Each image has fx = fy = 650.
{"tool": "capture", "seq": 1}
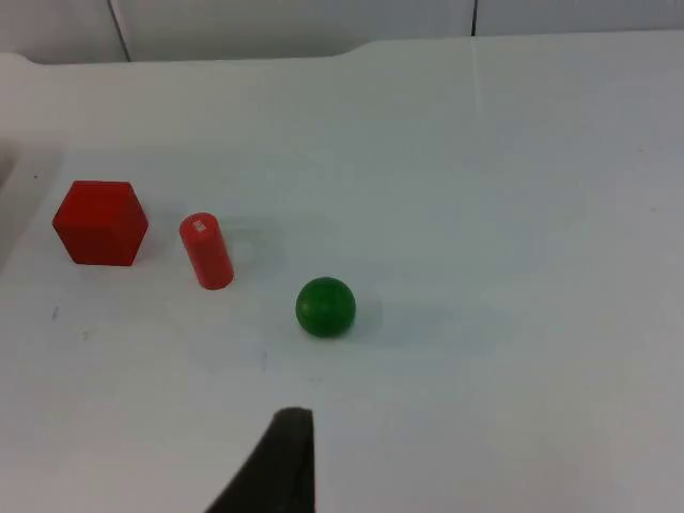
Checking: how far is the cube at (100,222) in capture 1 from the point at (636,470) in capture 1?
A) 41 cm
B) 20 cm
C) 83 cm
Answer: A
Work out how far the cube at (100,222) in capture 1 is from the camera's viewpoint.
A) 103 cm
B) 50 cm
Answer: B
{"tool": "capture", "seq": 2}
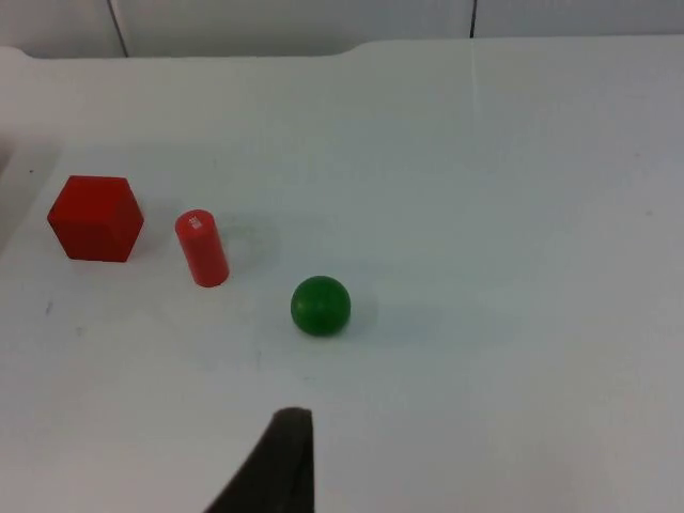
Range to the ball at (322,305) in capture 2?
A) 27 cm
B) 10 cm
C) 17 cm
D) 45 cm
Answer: D
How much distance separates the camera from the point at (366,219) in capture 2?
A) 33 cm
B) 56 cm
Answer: B
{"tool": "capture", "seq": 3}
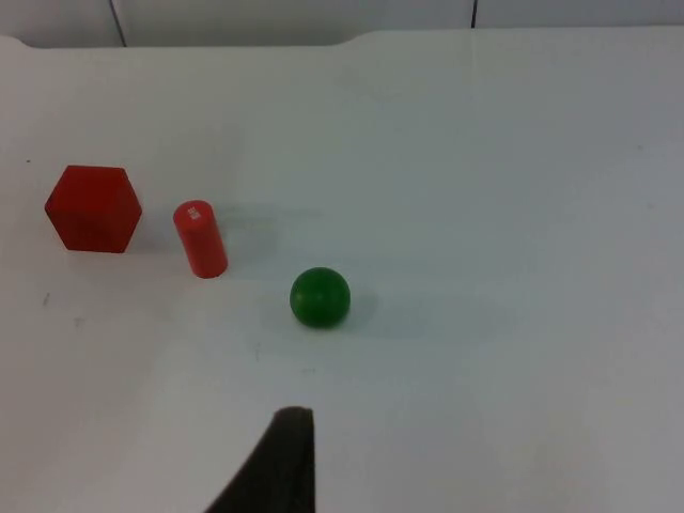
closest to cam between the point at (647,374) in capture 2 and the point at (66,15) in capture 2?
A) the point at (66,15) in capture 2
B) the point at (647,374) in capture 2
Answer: B
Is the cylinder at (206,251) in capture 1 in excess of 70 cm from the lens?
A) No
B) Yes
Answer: A
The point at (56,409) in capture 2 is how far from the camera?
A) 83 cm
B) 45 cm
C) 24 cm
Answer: B
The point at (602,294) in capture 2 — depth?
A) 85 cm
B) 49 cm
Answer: B
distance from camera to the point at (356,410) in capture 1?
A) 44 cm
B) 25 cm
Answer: A
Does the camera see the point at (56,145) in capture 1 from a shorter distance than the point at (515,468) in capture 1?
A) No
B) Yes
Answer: A
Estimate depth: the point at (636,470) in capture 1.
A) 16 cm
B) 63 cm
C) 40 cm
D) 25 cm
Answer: C
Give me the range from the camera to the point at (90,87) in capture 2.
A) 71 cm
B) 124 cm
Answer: A
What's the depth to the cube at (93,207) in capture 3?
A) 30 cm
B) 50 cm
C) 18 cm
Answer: B
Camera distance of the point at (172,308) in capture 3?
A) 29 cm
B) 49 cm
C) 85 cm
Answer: B
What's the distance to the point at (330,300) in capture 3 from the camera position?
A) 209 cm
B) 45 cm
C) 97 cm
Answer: B
